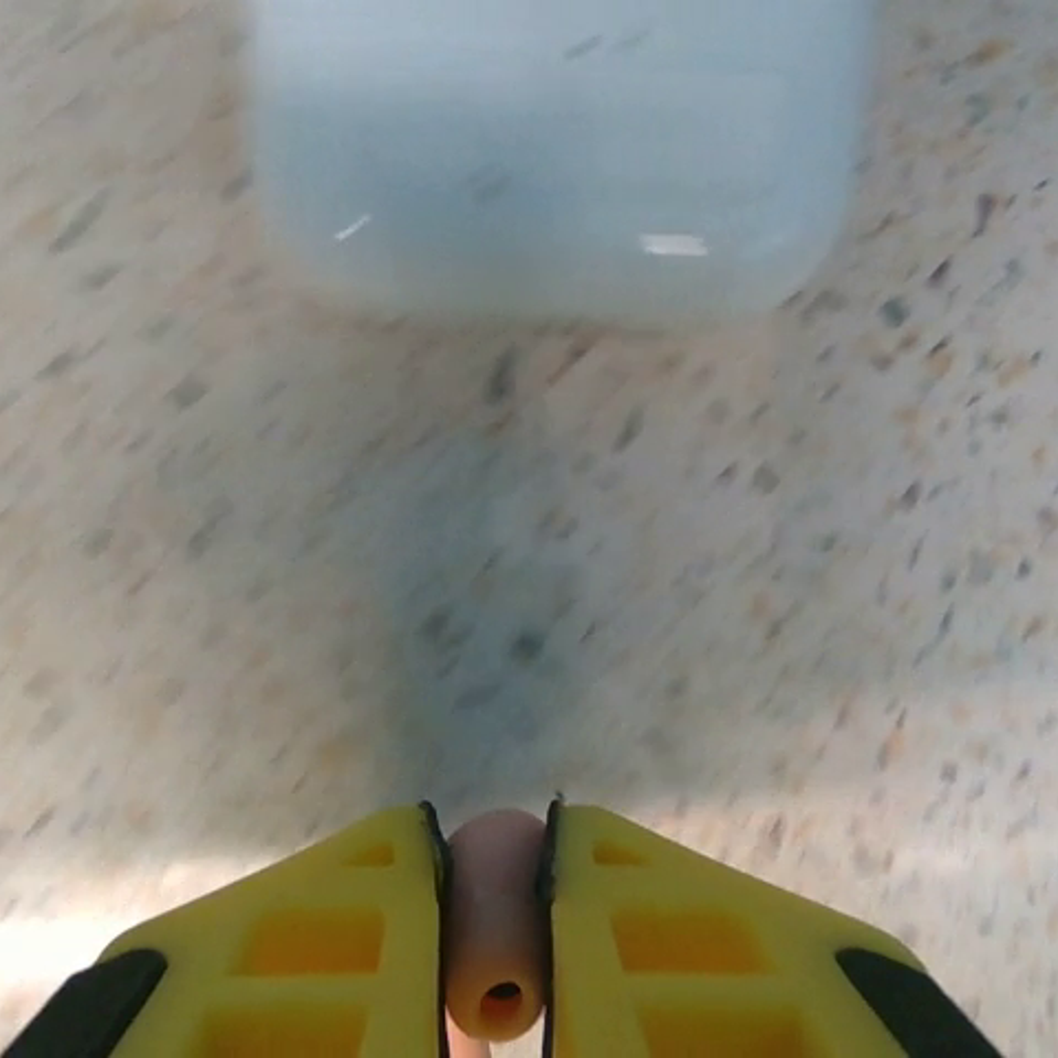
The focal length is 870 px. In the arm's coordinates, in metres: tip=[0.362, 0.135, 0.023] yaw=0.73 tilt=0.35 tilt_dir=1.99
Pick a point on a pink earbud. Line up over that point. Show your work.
Pink earbud: at (497, 946)
Spot straight below the gripper: (496, 858)
Offset right in the image ≈ -0.001 m
Offset up in the image ≈ -0.003 m
Image right, in the arm's axes = (cos(yaw), sin(yaw)) = (cos(0.73), sin(0.73)) = (0.745, 0.667)
Image up, in the arm's axes = (-sin(yaw), cos(yaw)) = (-0.667, 0.745)
Move = offset right × image right + offset up × image up = -0.001 × (0.745, 0.667) + (-0.003) × (-0.667, 0.745) = (0.001, -0.003) m
Goal = tip + move = (0.362, 0.135) + (0.001, -0.003) = (0.363, 0.132) m
Length of the move = √(0.001² + (-0.003)²) = 0.003 m
Lined up before moving (within 0.02 m)? 0.003 < 0.02, so yes
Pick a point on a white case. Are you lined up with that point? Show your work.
White case: at (558, 155)
Spot straight below the gripper: (496, 858)
Offset right in the image ≈ 0.005 m
Offset up in the image ≈ 0.069 m
Image right, in the arm's axes = (cos(yaw), sin(yaw)) = (cos(0.73), sin(0.73)) = (0.745, 0.667)
Image up, in the arm's axes = (-sin(yaw), cos(yaw)) = (-0.667, 0.745)
Move = offset right × image right + offset up × image up = 0.005 × (0.745, 0.667) + 0.069 × (-0.667, 0.745) = (-0.042, 0.055) m
Goal = tip + move = (0.362, 0.135) + (-0.042, 0.055) = (0.320, 0.190) m
Length of the move = √((-0.042)² + 0.055²) = 0.069 m
Lined up (within 0.02 m)? 0.069 ≥ 0.02, so no
